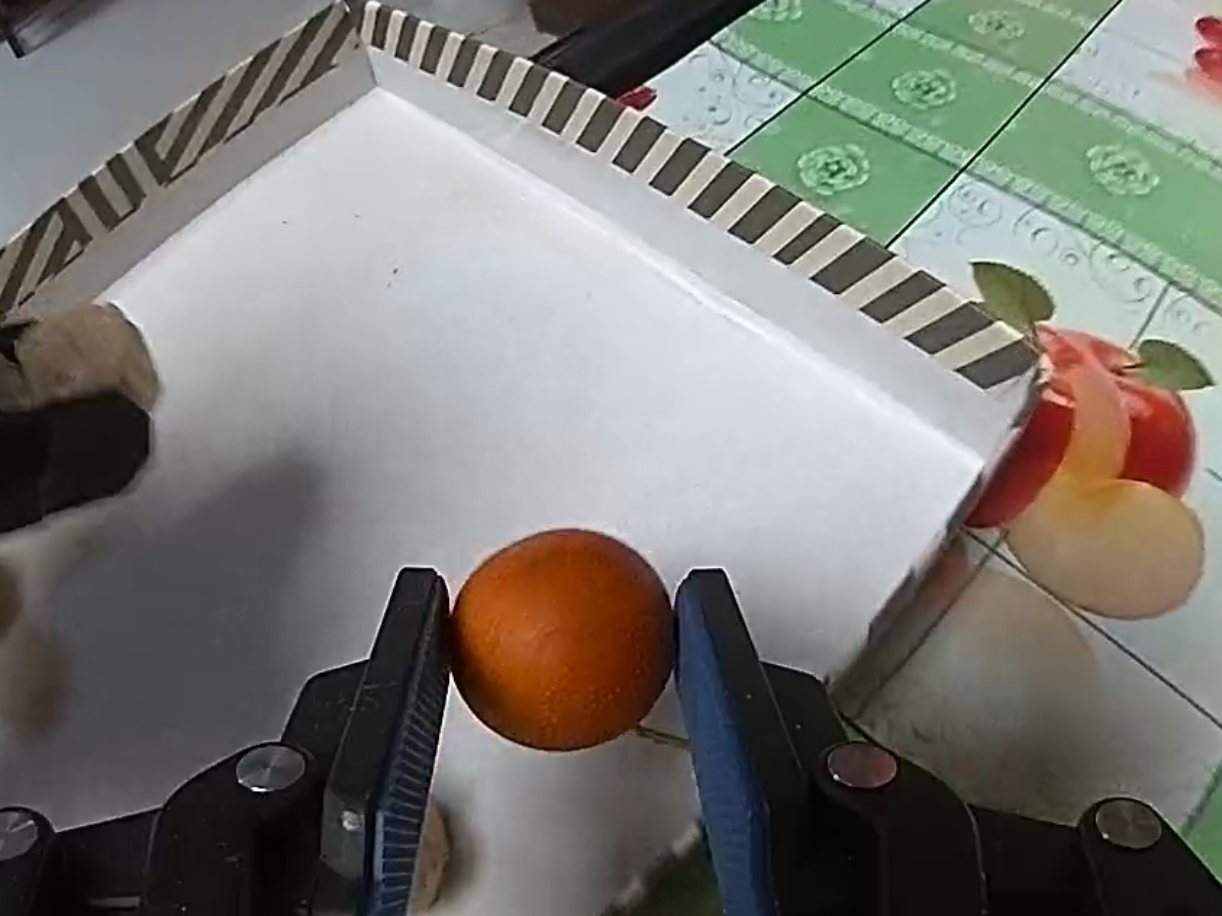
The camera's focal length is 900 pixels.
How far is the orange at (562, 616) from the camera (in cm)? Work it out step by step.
Physical size ≈ 2.8 cm
Opposite edges: (562, 529), (562, 750)
Size in the image = 750 − 529 = 221 px
Depth = focal length × physical size / size in the image = 900 × 2.8 / 221 = 11.4 cm
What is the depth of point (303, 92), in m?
0.261
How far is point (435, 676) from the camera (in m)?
0.103
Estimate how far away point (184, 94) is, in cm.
197.6
